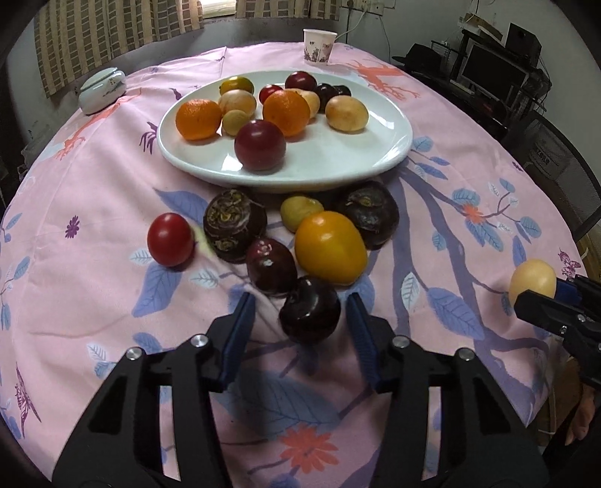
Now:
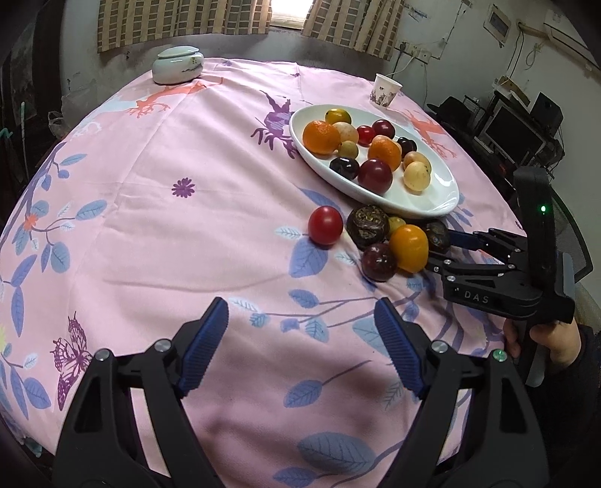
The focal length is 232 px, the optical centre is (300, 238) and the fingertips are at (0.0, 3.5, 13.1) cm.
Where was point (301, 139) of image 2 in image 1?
[177, 129]
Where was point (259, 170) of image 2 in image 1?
[129, 185]
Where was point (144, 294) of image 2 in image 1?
[45, 343]
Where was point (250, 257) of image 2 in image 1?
[100, 297]
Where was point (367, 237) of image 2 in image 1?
[223, 244]
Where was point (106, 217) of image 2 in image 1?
[29, 272]
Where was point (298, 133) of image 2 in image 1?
[172, 123]
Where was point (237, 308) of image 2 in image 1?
[89, 356]
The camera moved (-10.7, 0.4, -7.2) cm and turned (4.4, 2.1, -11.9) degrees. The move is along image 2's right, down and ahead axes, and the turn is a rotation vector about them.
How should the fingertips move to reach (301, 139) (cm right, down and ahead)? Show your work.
Same point in image 1: (177, 129)
Lens distortion: too large to triangulate
Depth by eye ≈ 26.8 cm
Right of the camera ≈ 0.1 cm
Down from the camera ≈ -12.3 cm
From the fingertips = (right, down, depth) − fingertips = (0.1, -12.3, 26.8) − (0.0, 3.5, 13.1) = (0.1, -15.8, 13.7) cm
Would the fingertips close on that exact spot? no
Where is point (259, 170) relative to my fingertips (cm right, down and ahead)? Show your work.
Same point in image 1: (129, 185)
Lens distortion: too large to triangulate
Depth by eye ≈ 24.0 cm
Right of the camera ≈ -4.4 cm
Down from the camera ≈ -7.3 cm
From the fingertips = (right, down, depth) − fingertips = (-4.4, -7.3, 24.0) − (0.0, 3.5, 13.1) = (-4.4, -10.8, 10.9) cm
Would the fingertips close on that exact spot? no
